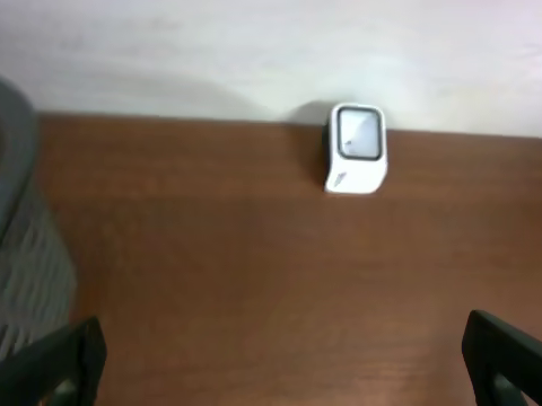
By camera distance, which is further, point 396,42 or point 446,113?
point 446,113

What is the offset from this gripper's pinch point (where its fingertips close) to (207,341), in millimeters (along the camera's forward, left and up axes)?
(365, 82, -139)

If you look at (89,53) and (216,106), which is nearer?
(89,53)

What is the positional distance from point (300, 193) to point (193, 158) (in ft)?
0.58

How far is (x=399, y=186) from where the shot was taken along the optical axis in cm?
62.2

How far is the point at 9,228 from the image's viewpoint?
209mm

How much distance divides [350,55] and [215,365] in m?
0.46

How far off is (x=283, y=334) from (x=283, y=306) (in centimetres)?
3.7

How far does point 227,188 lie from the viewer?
0.57m

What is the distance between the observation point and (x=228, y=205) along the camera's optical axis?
553 millimetres

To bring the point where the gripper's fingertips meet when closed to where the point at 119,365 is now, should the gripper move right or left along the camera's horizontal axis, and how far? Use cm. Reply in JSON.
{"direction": "left", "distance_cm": 18.1}

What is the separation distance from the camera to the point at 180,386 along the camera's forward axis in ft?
1.42

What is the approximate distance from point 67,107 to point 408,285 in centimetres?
59.5

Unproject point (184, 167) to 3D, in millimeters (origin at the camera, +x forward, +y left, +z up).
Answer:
(573, 132, 55)

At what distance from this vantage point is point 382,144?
1.839ft

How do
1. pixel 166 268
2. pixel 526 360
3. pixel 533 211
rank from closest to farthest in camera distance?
pixel 526 360 → pixel 166 268 → pixel 533 211

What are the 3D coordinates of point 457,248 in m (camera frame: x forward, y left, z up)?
(0.582, -0.305, -0.075)

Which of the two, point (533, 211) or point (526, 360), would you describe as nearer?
point (526, 360)

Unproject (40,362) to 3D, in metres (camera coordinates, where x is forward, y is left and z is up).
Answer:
(0.073, 0.045, -0.031)

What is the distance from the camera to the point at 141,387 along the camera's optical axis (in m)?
0.43

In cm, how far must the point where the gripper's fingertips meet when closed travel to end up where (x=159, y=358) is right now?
40.5

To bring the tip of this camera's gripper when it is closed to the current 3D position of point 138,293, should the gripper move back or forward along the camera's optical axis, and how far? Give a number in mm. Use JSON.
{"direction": "forward", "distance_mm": 380}

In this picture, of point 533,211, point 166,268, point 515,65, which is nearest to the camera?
point 166,268

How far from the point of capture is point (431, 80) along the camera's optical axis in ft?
1.91

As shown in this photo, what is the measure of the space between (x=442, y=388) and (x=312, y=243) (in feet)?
0.86

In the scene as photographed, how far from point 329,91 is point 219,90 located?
0.575ft

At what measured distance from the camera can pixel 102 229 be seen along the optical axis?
1.664ft
